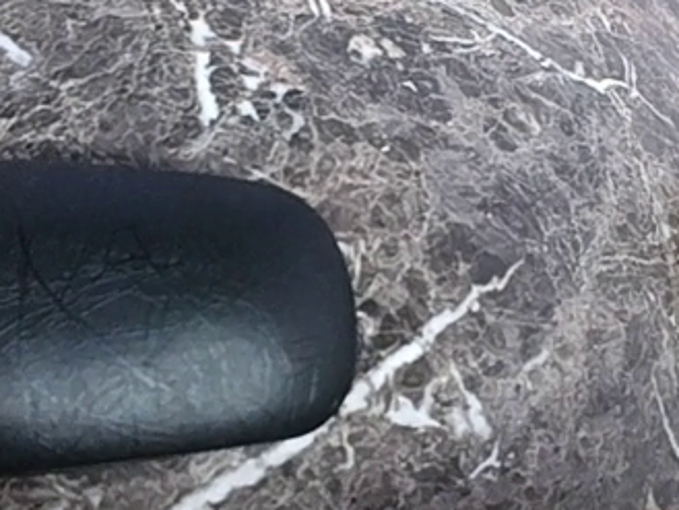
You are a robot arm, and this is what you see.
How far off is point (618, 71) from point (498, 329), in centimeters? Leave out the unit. 22.1
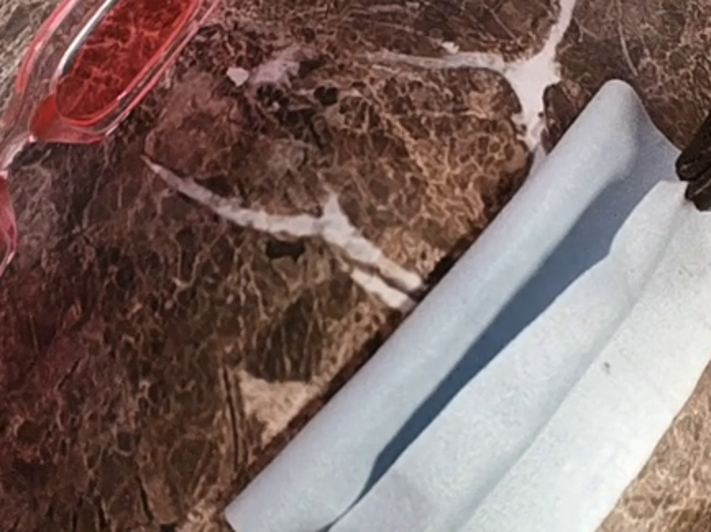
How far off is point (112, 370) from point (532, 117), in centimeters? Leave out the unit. 11.8
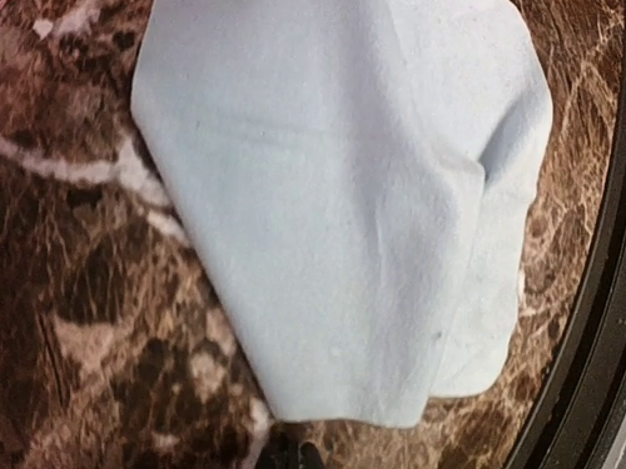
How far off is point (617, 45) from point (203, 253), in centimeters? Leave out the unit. 18.6
